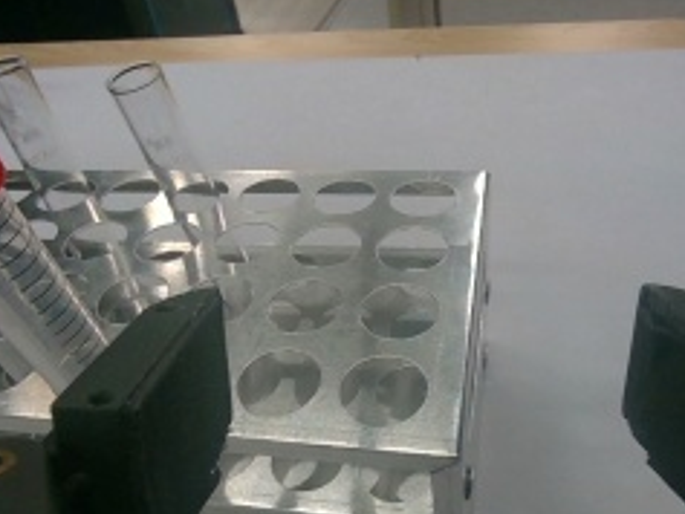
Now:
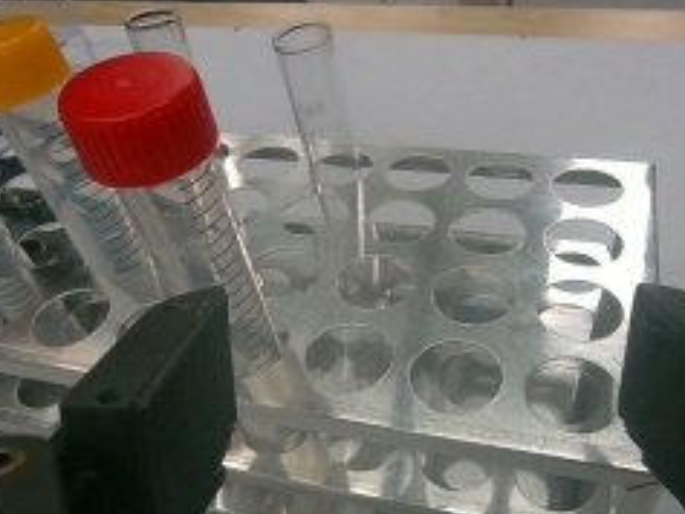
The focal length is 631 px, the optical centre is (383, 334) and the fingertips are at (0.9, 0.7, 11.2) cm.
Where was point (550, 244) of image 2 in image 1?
[382, 252]
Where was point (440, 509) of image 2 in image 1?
[316, 513]
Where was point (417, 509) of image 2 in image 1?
out of view
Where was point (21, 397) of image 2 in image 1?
out of view
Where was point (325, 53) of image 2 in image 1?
[160, 91]
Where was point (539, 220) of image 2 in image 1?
[375, 231]
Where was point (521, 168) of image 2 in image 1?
[365, 184]
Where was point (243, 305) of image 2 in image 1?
[68, 329]
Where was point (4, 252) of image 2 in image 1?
out of view
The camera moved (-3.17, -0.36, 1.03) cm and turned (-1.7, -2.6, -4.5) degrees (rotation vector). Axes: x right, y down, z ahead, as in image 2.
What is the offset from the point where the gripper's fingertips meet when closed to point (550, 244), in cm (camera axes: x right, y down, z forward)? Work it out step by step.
Match in image 1: (382, 252)
Lens distortion: small
Corrected for the turn = (382, 252) rotated by (1.7, 2.6, 4.5) degrees = (418, 234)
Parallax in x = 418 - 550 = -132 px
Pixels from centre = 418 - 383 = 35 px
Depth = (focal length * move right - pixels from centre * move ahead) / parallax = (631 * (-3.17) - 35 * 1.03) / (-132) = (-2000.27 - 36.05) / (-132) = -2036.32 / (-132) = 15.4 cm
Right of the camera = (x - centre x) * depth / focal length = (550 - 383) * 15.4 / 631 = 4.1 cm
Down from the camera = (y - centre y) * depth / focal length = (244 - 334) * 15.4 / 631 = -2.2 cm
From the fingertips = (right, down, depth) - fingertips = (4.1, -2.2, 15.4) - (0.9, 0.7, 11.2) = (3.2, -2.9, 4.2) cm
Between the fingers? no
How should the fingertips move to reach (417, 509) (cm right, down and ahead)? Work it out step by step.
Match in image 1: out of view, so can't triangulate
Depth by eye ~ 14.6 cm
Right of the camera = (x - centre x) * depth / focal length = (417 - 383) * 14.6 / 631 = 0.8 cm
Down from the camera = (y - centre y) * depth / focal length = (509 - 334) * 14.6 / 631 = 4.0 cm
From the fingertips = (right, down, depth) - fingertips = (0.8, 4.0, 14.6) - (0.9, 0.7, 11.2) = (-0.1, 3.3, 3.4) cm
Between the fingers? no
